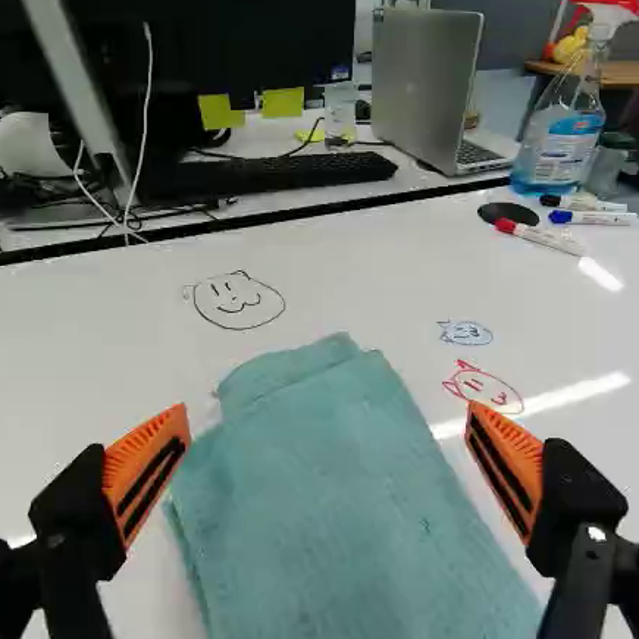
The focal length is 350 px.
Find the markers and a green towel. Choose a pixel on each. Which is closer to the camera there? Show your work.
Markers: at (541, 237), depth ≈ 48.1 cm
Green towel: at (343, 514), depth ≈ 22.4 cm
Comparison: 22.4 < 48.1
Closer: green towel
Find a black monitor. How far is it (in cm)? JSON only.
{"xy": [247, 35], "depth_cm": 47.3}
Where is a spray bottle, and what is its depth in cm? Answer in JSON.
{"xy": [561, 146], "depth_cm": 54.2}
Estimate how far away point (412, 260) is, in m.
0.463
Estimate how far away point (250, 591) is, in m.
0.197
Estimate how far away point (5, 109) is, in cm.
42.4
